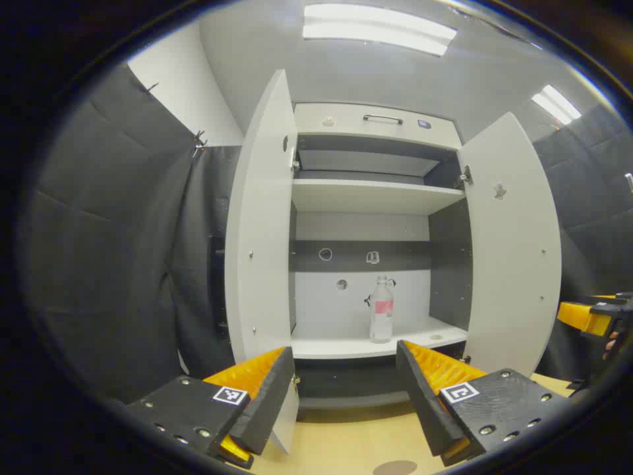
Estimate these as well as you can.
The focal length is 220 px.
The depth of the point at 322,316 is 68.8 cm.
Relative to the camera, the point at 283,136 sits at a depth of 35.3 cm.
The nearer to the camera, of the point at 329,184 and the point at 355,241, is the point at 329,184.
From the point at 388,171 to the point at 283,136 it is 51.5 cm.
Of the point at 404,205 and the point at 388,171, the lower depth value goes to the point at 404,205.
